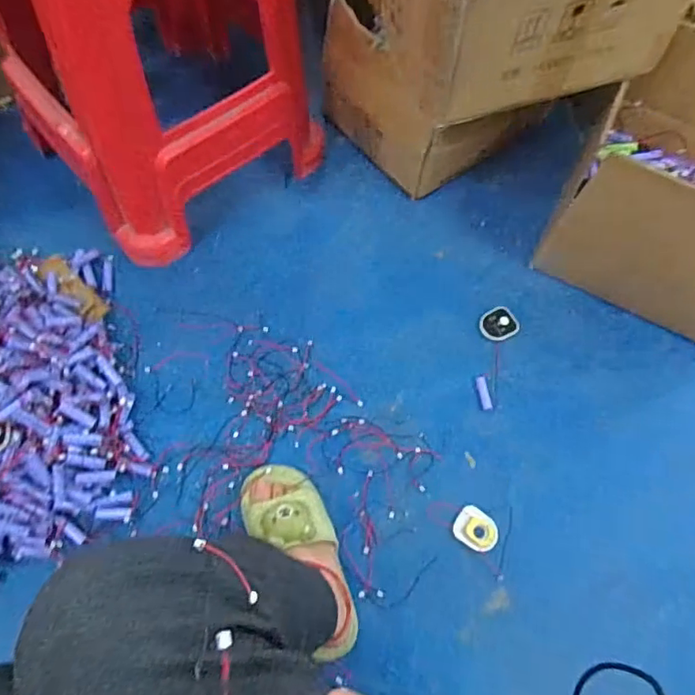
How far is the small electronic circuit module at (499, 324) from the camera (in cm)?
88.1
